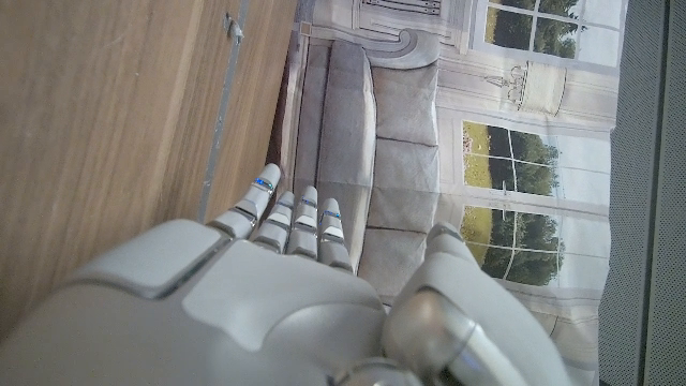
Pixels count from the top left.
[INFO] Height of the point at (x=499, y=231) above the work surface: 54.2 centimetres
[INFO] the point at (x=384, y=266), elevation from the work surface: 30.8 centimetres
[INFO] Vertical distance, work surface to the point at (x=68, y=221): 0.0 centimetres
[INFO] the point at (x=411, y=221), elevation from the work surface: 34.2 centimetres
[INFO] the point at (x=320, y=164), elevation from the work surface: 11.9 centimetres
